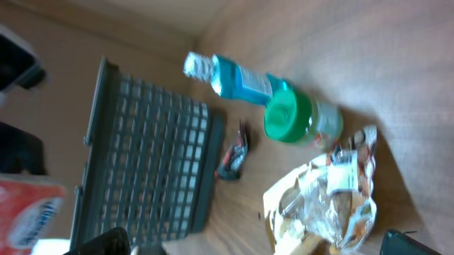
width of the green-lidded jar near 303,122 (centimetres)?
5.5
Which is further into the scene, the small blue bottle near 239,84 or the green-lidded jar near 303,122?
small blue bottle
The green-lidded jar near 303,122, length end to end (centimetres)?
10.0
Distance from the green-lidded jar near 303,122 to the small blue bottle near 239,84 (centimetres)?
13.2
